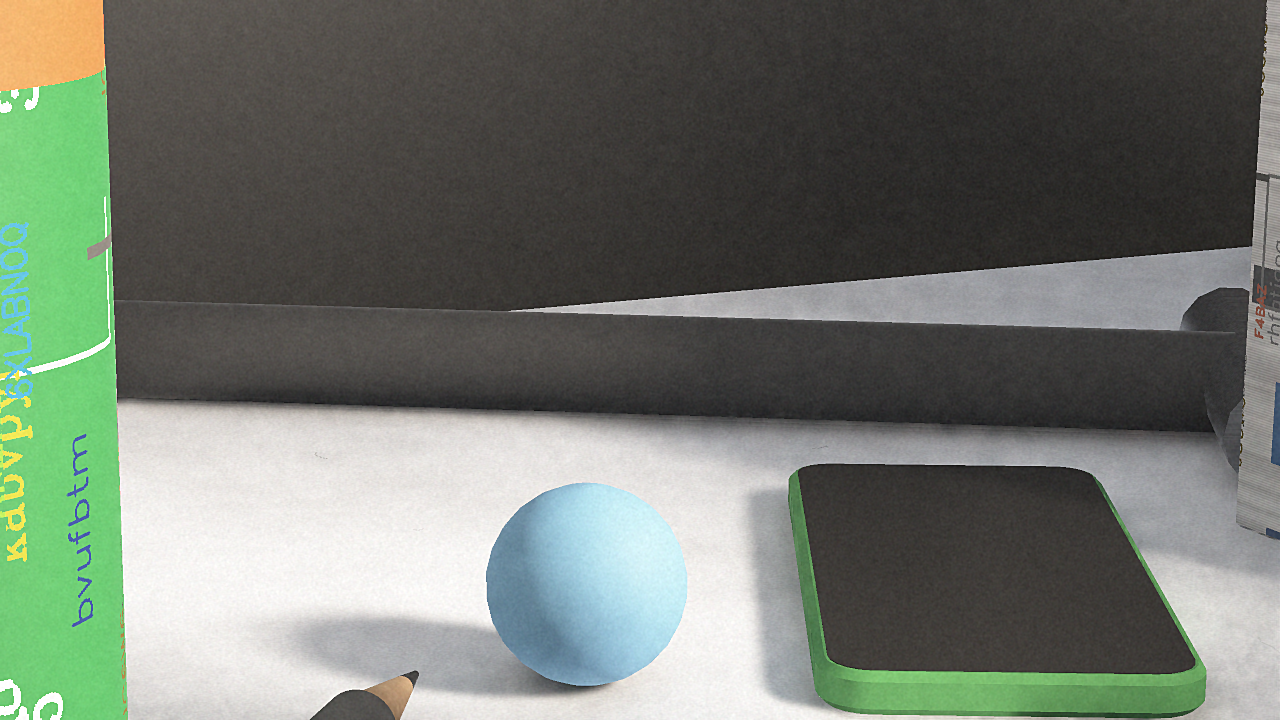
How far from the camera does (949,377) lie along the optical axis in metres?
0.672

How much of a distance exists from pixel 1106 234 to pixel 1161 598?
521 millimetres

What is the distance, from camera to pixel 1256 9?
1040 millimetres

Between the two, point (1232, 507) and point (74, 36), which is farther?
point (1232, 507)

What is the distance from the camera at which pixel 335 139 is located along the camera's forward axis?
0.891 metres

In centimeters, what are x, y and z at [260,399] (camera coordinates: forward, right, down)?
(69.7, -9.7, 1.0)

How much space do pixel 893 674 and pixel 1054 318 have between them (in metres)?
0.351

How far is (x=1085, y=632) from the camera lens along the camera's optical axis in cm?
50.3

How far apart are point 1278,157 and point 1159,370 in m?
0.102

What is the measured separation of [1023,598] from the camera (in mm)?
522

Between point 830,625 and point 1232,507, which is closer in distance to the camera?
point 830,625

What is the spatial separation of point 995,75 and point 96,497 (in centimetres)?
66.9

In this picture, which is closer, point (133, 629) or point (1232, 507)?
point (133, 629)

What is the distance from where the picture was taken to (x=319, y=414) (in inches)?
27.27

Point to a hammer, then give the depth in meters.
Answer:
(697, 365), 0.678 meters

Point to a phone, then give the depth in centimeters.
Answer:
(982, 595), 52.4 centimeters

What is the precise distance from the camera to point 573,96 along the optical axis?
3.032 feet

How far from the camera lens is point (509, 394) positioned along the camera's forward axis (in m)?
0.685

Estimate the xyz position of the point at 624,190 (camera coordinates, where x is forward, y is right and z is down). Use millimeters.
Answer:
(940, -5, -58)
